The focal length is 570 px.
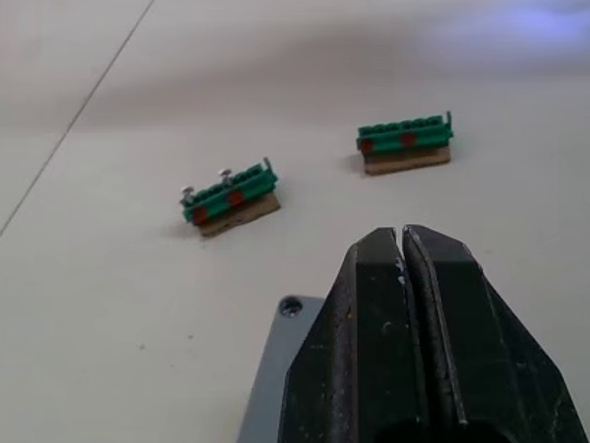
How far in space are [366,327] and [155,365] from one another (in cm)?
18.9

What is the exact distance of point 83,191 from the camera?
1.027 feet

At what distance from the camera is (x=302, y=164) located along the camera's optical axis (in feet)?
0.971

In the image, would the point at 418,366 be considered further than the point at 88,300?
No

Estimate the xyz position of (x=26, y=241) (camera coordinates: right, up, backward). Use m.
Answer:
(-0.135, -0.010, -0.298)

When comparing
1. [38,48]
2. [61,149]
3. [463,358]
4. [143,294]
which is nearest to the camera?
[463,358]

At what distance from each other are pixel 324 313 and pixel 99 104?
1.058ft

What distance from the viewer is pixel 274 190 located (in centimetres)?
28.8

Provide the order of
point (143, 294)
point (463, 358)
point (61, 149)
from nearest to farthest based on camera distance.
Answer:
point (463, 358)
point (143, 294)
point (61, 149)

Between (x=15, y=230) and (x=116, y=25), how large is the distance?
0.184 metres

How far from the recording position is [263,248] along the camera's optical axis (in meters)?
0.267

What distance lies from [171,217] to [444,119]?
15.0 cm

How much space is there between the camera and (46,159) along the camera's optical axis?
335 millimetres

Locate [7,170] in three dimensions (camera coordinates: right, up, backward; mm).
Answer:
(-162, 29, -335)

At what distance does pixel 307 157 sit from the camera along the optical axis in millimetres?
298

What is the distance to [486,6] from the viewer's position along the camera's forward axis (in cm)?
35.0

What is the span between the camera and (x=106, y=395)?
23.3cm

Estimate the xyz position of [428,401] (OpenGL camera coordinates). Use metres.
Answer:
(0.015, -0.020, -0.063)

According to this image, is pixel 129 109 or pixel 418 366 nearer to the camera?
pixel 418 366

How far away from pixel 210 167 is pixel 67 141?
97 mm

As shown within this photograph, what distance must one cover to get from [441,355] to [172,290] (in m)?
0.211

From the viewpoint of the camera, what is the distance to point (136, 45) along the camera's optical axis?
1.294ft

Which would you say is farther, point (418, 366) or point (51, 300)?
point (51, 300)
